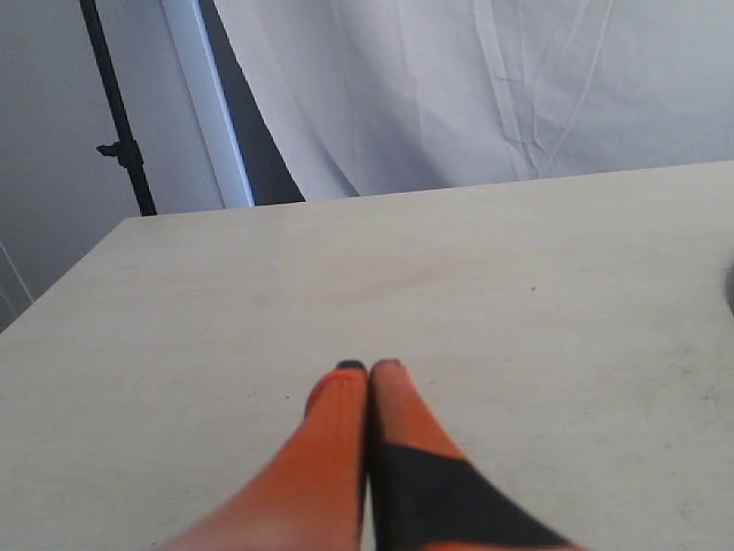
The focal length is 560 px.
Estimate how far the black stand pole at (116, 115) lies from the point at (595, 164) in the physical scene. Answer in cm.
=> 64.9 centimeters
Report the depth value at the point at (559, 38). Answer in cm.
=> 70.2 centimeters
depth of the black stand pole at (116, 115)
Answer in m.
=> 0.760 meters
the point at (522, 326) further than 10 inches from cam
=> yes
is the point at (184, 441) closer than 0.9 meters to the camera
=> yes
